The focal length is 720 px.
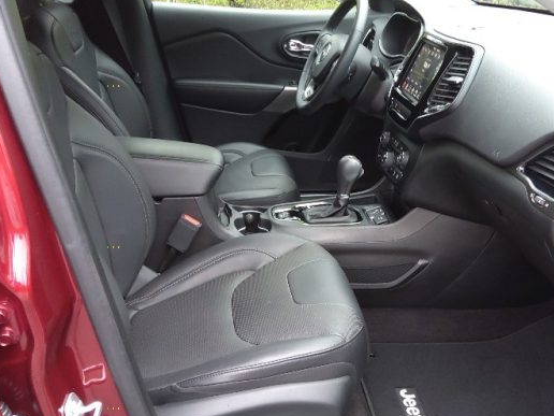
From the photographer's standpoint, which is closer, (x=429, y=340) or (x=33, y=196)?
(x=33, y=196)

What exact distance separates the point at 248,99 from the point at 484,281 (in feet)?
4.44

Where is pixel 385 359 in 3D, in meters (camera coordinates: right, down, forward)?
(0.31, 0.43, 2.06)

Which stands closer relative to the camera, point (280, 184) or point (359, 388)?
point (359, 388)

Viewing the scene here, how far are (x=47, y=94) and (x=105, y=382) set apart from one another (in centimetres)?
54

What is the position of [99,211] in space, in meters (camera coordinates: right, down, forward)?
(-0.38, 0.01, 1.55)

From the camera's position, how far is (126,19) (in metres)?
2.75

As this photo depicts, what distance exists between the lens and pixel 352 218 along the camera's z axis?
2202 millimetres

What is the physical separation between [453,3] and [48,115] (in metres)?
1.49

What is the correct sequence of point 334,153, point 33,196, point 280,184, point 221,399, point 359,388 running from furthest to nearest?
point 334,153
point 280,184
point 359,388
point 221,399
point 33,196

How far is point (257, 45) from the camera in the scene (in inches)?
119

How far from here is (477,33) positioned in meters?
1.89

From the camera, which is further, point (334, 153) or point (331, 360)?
point (334, 153)

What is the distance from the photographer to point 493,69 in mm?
1728

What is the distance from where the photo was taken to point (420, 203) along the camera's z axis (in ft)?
6.76

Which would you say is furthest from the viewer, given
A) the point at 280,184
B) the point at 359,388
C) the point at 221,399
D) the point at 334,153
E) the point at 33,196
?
the point at 334,153

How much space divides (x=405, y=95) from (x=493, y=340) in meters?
0.77

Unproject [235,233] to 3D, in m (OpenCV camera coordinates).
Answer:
(-0.12, 0.07, 2.04)

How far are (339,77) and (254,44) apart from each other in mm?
872

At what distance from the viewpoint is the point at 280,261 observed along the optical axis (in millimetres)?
1687

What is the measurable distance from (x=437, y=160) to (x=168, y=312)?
859 millimetres

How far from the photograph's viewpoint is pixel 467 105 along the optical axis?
178cm

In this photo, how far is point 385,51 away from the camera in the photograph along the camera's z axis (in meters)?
2.35
